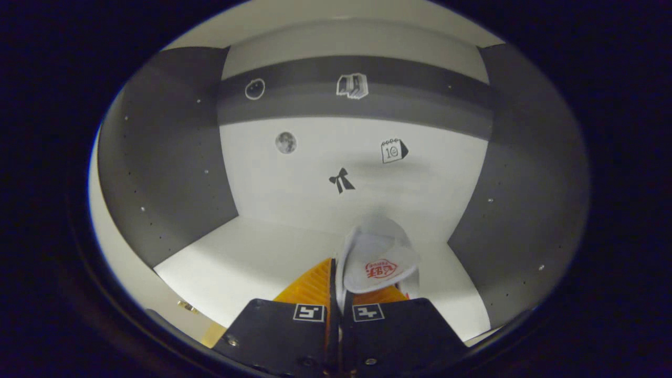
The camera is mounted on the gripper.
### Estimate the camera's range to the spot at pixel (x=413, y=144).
About 216 mm.

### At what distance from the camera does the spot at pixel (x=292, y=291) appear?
About 87 mm.

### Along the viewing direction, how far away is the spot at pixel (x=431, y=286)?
About 186 mm.

